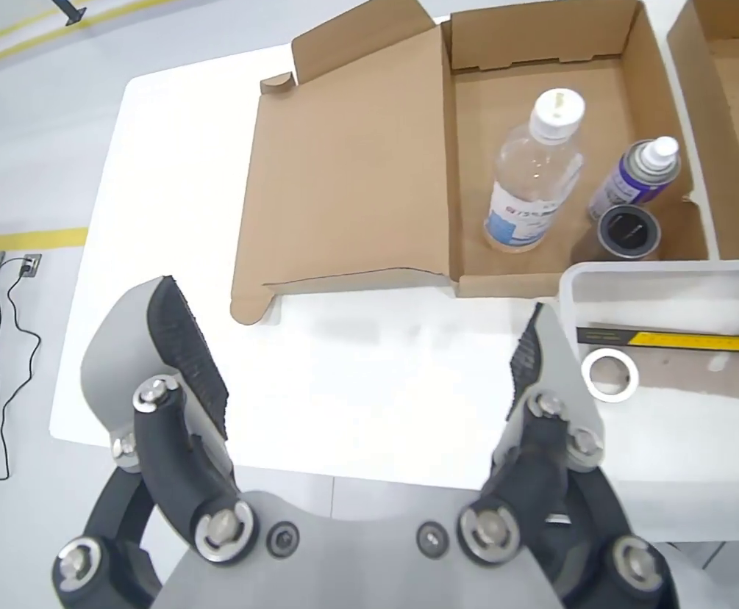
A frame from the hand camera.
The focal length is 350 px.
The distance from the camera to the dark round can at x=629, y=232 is 12 inches.
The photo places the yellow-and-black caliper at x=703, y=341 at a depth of 12 inches.
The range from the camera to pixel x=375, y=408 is 15 inches.
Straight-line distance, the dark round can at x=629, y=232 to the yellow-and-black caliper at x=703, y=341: 5 inches.
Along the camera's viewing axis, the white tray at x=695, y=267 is 10 inches out.
